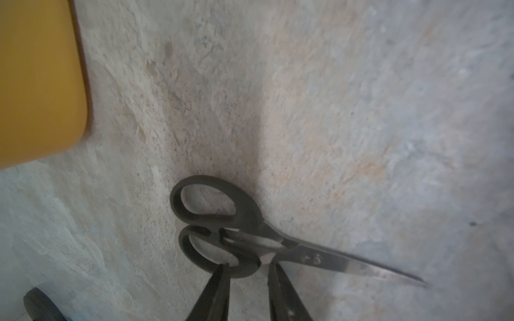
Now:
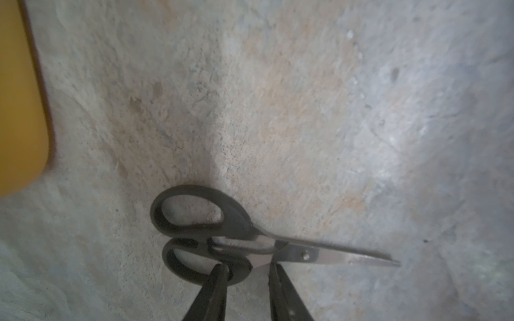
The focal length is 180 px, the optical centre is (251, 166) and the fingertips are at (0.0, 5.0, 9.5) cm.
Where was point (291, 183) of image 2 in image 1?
[297, 145]
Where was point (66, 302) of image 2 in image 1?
[102, 259]
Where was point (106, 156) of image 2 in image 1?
[129, 121]
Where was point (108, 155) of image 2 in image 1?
[130, 119]
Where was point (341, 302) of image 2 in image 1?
[356, 293]
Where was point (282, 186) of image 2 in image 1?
[287, 148]
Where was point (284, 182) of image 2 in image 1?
[289, 143]
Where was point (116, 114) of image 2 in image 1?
[136, 78]
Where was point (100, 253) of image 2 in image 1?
[126, 215]
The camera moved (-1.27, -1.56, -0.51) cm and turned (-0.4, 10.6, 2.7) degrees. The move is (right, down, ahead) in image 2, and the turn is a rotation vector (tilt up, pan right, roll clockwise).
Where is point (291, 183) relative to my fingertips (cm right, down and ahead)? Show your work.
Match in image 1: (297, 145)
Lens distortion: small
With the camera's turn undone = (297, 145) rotated by (0.4, -10.6, -2.7) degrees = (262, 143)
Shift in y = 143 - 183 = -40 px
Pixels from centre = 143 - 166 = -23 px
Depth = (focal length × move down - pixels from centre × move ahead) / shift = (180 × (-1.56) - (-23) × (-0.51)) / (-40) = (-280.8 - 11.73) / (-40) = -292.53 / (-40) = 7.3 cm
Right of the camera = (x - centre x) × depth / focal length = (291 - 251) × 7.3 / 180 = 1.6 cm
Down from the camera = (y - centre y) × depth / focal length = (183 - 166) × 7.3 / 180 = 0.7 cm
Offset = (right, down, depth) - fingertips = (1.6, 0.7, 7.3) - (0.0, 5.0, 9.5) = (1.6, -4.3, -2.2) cm
Would closing now pinch that exact spot? no
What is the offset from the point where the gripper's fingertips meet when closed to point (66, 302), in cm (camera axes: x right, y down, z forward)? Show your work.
Match in image 1: (102, 259)
Lens distortion: small
With the camera's turn undone = (102, 259) rotated by (0.4, -10.6, -2.7) degrees = (42, 285)
Shift in x = 42 - 66 = -24 px
Pixels from centre = 42 - 251 = -209 px
Depth = (focal length × move right - pixels from centre × move ahead) / shift = (180 × (-1.27) - (-209) × (-0.51)) / (-24) = (-228.6 - 106.59) / (-24) = -335.19 / (-24) = 14.0 cm
Right of the camera ≈ -14.5 cm
Down from the camera ≈ 9.9 cm
Offset = (right, down, depth) - fingertips = (-14.5, 9.9, 14.0) - (0.0, 5.0, 9.5) = (-14.5, 4.9, 4.5) cm
Would closing now pinch that exact spot? no
